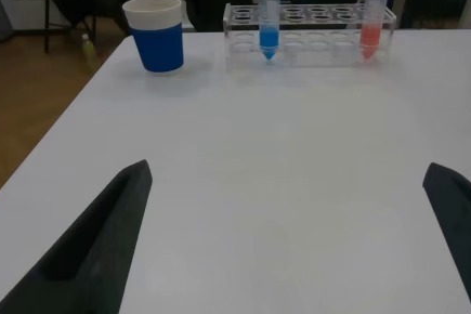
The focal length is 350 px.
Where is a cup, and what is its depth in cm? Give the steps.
Position in the image: (154, 24)
Opposite edges: (132, 35), (181, 33)
Size in pixels = sqrt((181 - 132)^2 + (35 - 33)^2) = 49 px
True size: about 6.4 cm
Depth = focal length * true size / size in pixels = 350 * 6.4 / 49 = 45.7 cm
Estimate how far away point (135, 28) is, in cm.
45.4
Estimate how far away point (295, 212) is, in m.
0.304
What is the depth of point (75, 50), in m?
2.470
